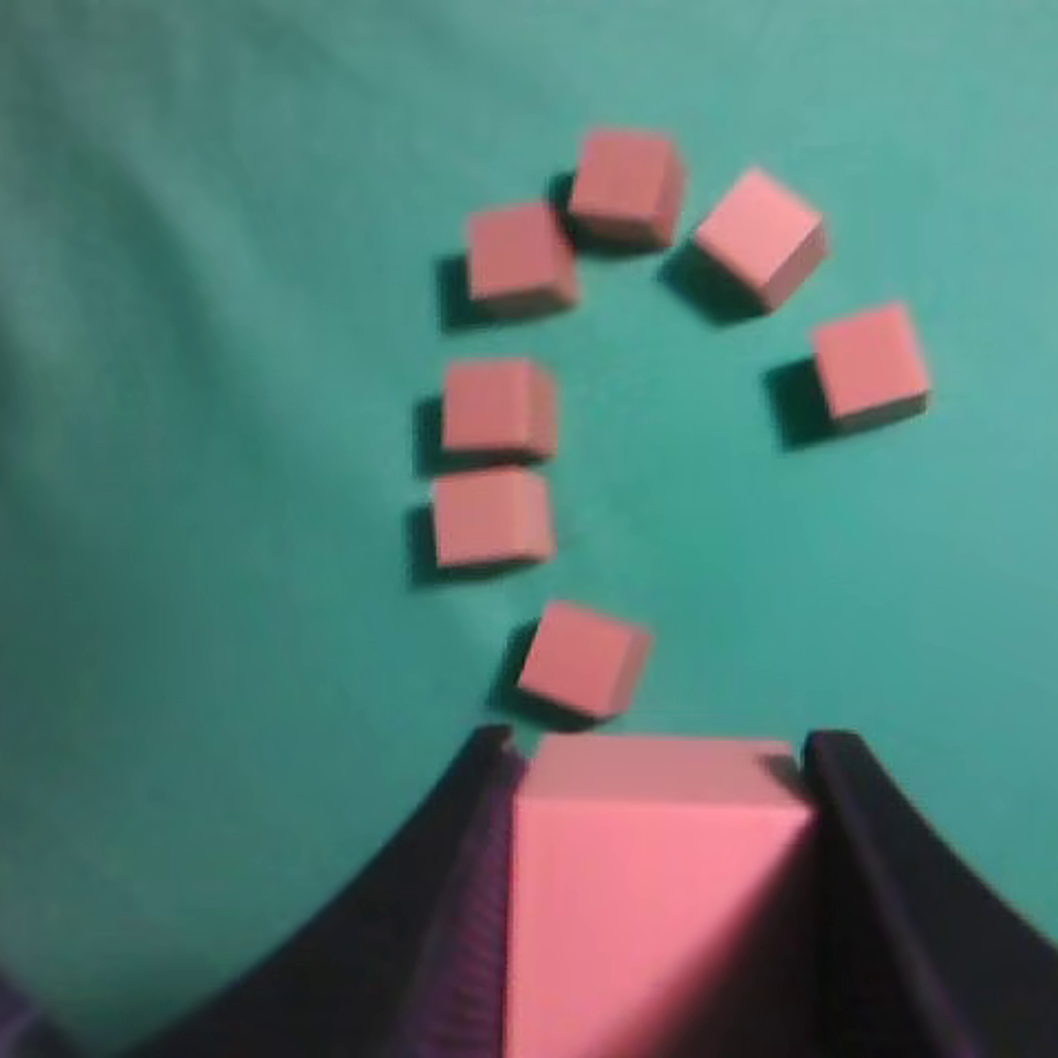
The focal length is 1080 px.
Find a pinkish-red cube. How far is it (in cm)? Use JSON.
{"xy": [519, 252], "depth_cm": 37.7}
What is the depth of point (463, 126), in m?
0.43
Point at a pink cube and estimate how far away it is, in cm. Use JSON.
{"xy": [763, 232], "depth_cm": 35.9}
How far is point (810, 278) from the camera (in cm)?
38.2
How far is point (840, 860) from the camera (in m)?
0.09
